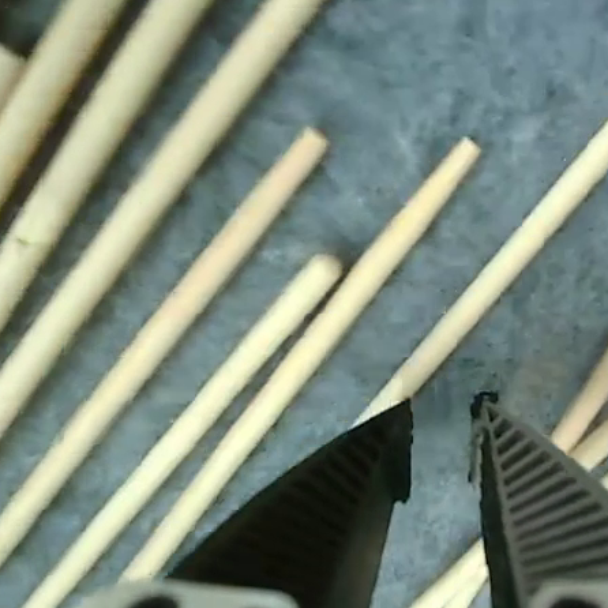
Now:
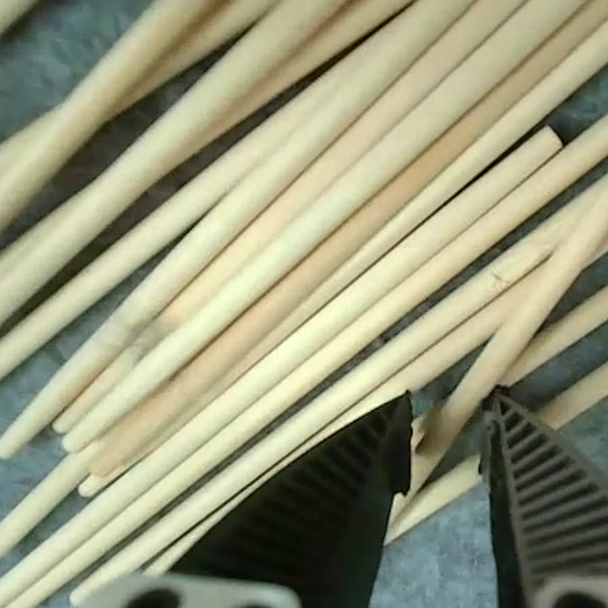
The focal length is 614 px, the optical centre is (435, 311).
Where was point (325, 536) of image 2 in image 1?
on the gripper
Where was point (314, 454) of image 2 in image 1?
on the gripper
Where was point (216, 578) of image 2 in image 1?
on the gripper
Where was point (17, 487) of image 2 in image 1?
out of view
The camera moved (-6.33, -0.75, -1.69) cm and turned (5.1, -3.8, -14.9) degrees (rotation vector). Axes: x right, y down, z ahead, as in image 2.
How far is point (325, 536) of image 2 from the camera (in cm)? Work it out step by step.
Same point in image 1: it moves with the camera, so can't triangulate
Depth by eye ~ 8.8 cm
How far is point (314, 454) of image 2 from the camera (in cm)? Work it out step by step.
Same point in image 1: it moves with the camera, so can't triangulate
Depth by eye ~ 10.6 cm
